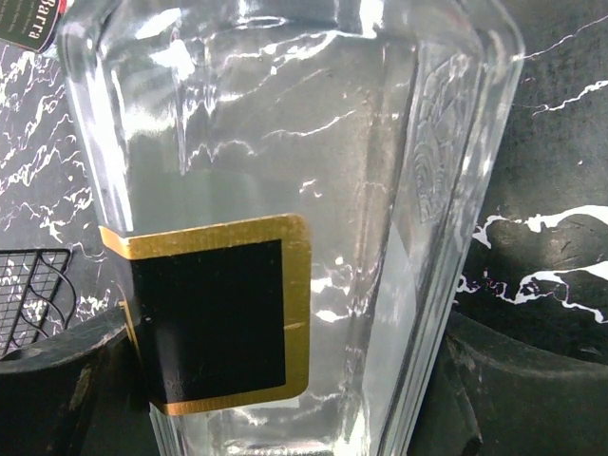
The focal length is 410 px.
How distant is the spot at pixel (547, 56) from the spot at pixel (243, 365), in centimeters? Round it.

15 cm

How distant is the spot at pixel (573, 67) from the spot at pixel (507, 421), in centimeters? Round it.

13 cm

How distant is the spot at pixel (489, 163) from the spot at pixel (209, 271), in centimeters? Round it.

12 cm

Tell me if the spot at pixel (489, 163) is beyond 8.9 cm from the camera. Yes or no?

yes

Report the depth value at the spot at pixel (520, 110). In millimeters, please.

150 mm

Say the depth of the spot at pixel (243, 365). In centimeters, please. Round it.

8 cm

